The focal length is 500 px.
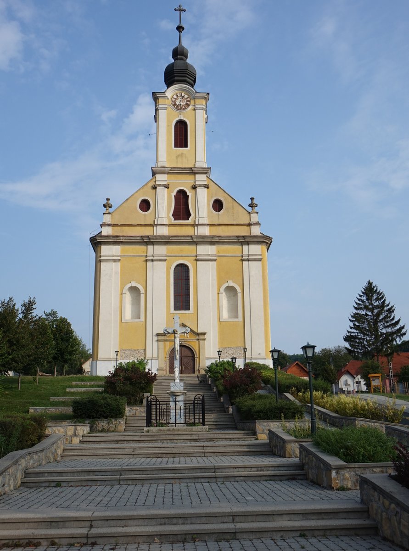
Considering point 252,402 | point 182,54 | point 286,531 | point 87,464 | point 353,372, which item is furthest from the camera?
point 353,372

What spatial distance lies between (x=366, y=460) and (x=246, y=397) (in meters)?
9.23

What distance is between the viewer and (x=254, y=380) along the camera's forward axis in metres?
19.9

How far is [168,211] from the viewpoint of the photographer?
112ft

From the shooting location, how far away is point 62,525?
7.12 m

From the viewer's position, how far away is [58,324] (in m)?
39.3

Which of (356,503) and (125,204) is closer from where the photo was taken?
(356,503)

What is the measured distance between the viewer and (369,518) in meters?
7.30

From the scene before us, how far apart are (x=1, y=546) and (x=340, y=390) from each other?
197ft

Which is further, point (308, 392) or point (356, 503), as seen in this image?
point (308, 392)

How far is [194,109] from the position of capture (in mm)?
36406

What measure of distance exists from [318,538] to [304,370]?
60858 mm

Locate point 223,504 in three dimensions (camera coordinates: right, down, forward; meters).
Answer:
(0.29, 3.58, 7.78)

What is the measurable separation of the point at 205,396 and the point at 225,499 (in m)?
15.2

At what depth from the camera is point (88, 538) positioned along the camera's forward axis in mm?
6883

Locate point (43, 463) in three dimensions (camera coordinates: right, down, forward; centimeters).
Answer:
(-383, 448, 1184)

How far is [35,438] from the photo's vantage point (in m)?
12.2

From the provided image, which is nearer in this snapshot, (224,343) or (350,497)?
(350,497)

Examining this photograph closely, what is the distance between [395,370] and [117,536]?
63102 mm

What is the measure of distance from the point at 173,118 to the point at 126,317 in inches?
587

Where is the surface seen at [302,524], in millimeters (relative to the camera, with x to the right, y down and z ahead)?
(1403, 3557, 7109)

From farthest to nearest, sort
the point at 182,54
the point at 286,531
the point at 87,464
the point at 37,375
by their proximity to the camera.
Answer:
the point at 182,54, the point at 37,375, the point at 87,464, the point at 286,531

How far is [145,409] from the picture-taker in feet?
63.2
